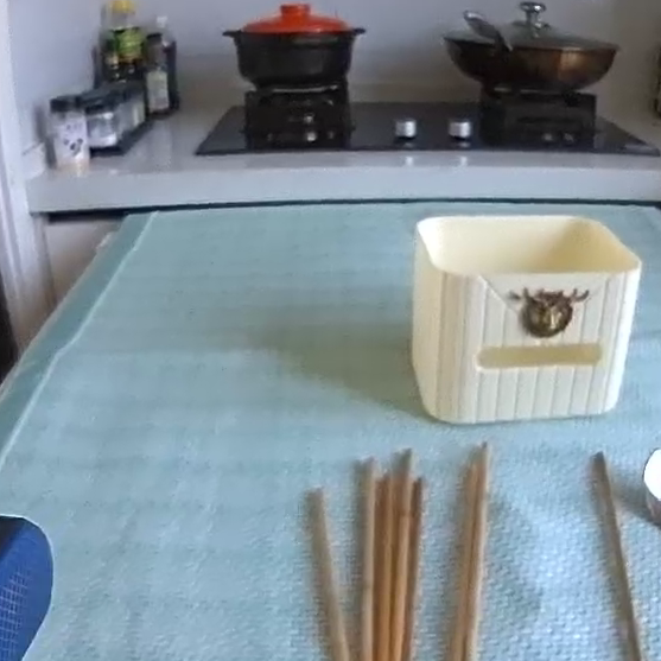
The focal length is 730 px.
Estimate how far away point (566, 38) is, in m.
1.182
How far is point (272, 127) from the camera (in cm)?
121.5
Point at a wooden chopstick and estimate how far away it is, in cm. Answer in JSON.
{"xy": [316, 497], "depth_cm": 48.2}
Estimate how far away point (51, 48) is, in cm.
109.3
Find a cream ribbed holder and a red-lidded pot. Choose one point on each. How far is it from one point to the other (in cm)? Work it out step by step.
Cream ribbed holder: pixel (521, 305), depth ≈ 51.3 cm
Red-lidded pot: pixel (297, 48), depth ≈ 117.5 cm
Gap across the image ≈ 49.4 cm
Depth gap = 117.5 − 51.3 = 66.2 cm
Distance = √(gap across the image² + depth gap²) = √(49.4² + 66.2²) = 82.6 cm
